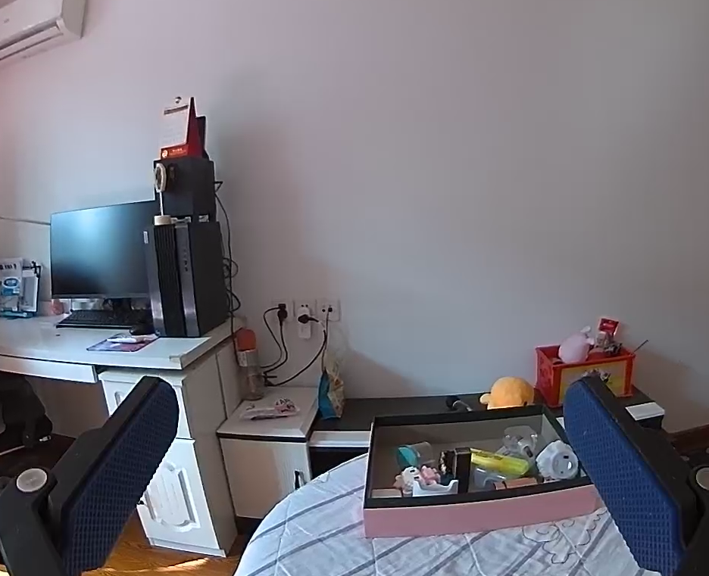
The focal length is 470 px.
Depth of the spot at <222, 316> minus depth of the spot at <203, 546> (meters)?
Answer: 0.31
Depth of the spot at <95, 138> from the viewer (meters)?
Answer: 1.76
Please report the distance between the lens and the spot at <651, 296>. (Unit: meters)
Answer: 1.61
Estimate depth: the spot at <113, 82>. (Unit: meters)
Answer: 1.72
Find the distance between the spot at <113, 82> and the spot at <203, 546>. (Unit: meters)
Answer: 1.89
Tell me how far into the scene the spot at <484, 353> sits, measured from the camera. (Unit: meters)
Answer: 1.70
